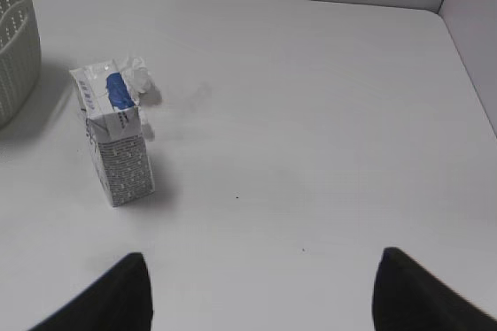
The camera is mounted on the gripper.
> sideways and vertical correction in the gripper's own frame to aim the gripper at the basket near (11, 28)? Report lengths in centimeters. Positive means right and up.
(-22.2, 4.8)
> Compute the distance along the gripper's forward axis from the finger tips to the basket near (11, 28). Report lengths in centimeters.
32.7
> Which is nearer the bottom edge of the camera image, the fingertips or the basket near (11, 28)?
the fingertips
